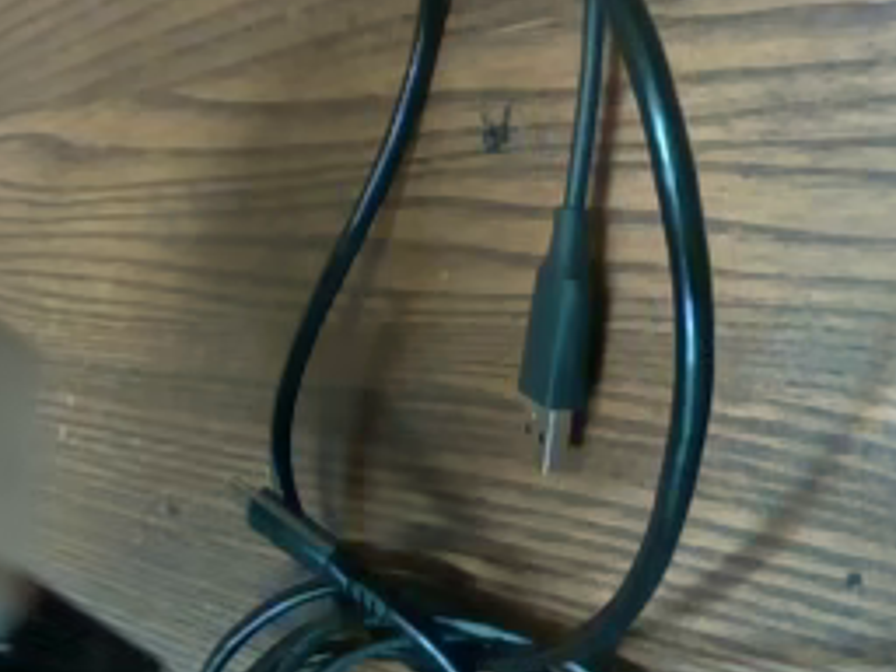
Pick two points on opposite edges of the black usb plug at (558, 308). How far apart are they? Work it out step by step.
True size ~ 5.1 cm
Edges: (549, 471), (564, 208)
Size in pixels = sqrt((564 - 549)**2 + (471 - 208)**2) = 263 px
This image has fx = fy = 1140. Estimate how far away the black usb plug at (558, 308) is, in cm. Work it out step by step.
Distance = focal length * true size / size in pixels = 1140 * 5.1 / 263 = 22.1 cm
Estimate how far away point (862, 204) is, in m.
0.18
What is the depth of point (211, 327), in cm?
28.9
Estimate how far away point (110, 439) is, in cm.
32.2
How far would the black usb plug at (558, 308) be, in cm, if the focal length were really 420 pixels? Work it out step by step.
Distance = focal length * true size / size in pixels = 420 * 5.1 / 263 = 8.1 cm
